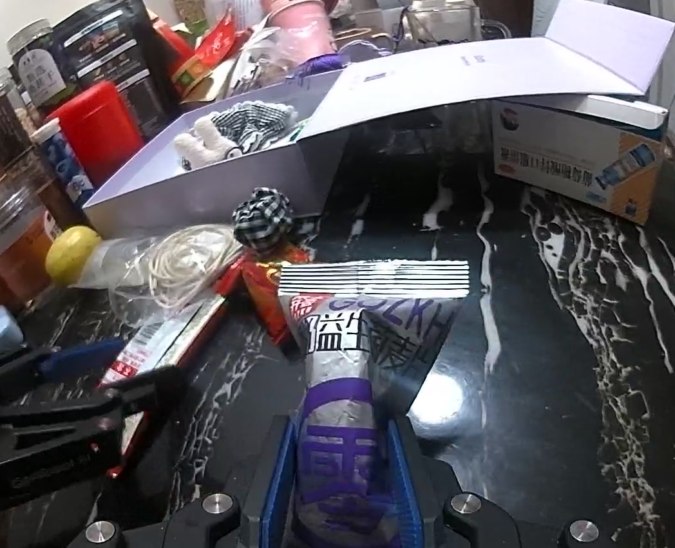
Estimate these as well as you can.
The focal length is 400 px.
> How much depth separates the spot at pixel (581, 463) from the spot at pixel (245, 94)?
~12.8 in.
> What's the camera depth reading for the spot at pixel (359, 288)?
~5.0 in.
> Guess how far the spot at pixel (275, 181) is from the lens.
~10.5 in.
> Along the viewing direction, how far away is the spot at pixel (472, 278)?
~7.8 in.
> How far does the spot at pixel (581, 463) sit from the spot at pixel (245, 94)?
~18.9 in.
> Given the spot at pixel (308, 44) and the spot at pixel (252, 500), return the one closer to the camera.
The spot at pixel (252, 500).
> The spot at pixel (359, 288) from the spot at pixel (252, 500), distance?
~2.9 in.
